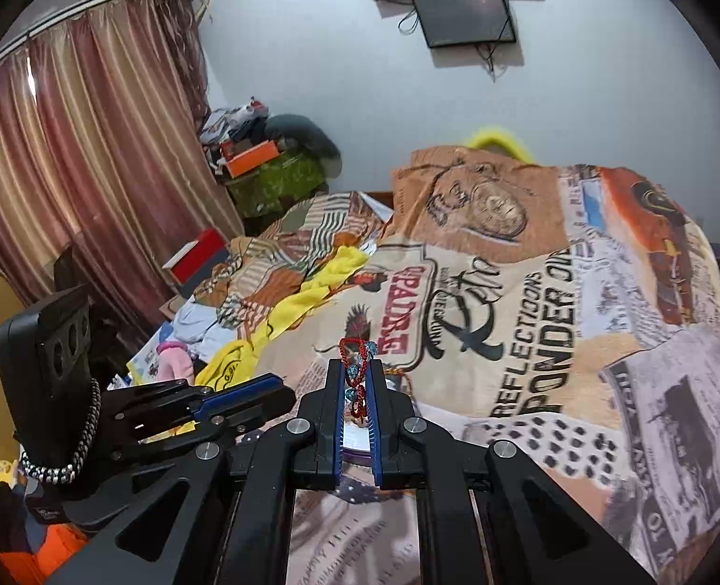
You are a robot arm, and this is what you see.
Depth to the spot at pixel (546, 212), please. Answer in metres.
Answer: Approximately 0.521 metres.
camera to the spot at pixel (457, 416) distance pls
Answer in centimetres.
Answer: Approximately 24.5 centimetres.
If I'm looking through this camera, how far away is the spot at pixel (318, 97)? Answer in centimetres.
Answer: Approximately 138.7 centimetres.
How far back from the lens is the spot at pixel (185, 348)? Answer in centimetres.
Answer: Approximately 66.5 centimetres.
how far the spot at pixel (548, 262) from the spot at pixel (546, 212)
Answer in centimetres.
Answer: Approximately 26.3 centimetres.
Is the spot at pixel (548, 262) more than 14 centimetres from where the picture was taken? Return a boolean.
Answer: True
